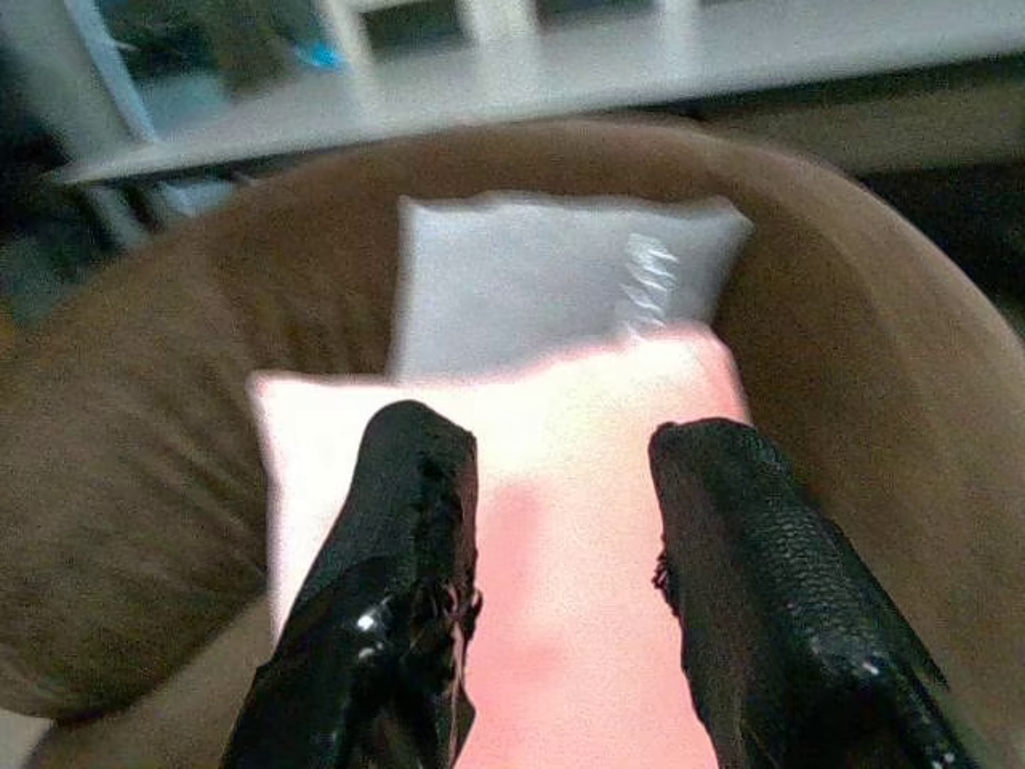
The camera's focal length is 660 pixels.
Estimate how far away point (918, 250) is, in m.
0.417
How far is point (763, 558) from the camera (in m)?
0.064
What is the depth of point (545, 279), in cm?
45.6
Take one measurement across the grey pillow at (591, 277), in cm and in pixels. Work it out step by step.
True span ≈ 25.5 cm
Edge pixels: (400, 288), (729, 270)
Span in pixels = sqrt((729 - 400)^2 + (288 - 270)^2) = 329 px
